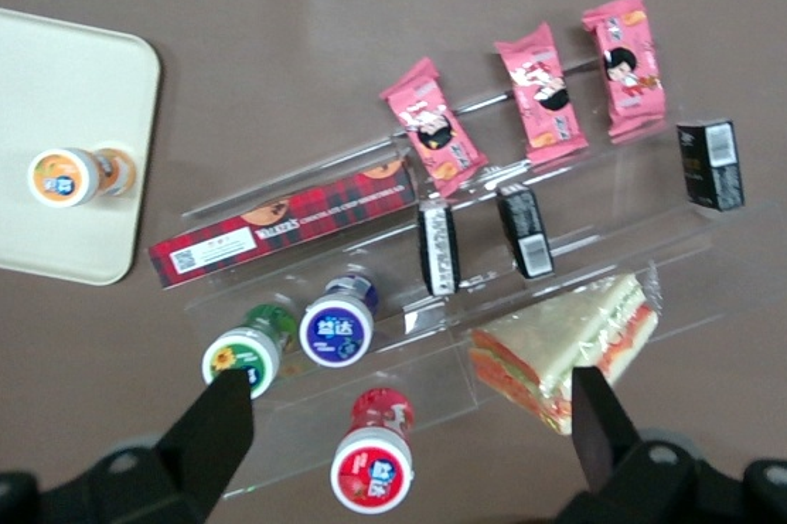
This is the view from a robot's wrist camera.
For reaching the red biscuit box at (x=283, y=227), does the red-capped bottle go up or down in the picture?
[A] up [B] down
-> [A]
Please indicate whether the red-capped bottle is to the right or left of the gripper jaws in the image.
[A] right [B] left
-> [B]
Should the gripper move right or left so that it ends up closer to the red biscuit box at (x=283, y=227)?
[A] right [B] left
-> [B]
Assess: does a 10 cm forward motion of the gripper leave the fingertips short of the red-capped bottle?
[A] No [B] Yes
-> [B]
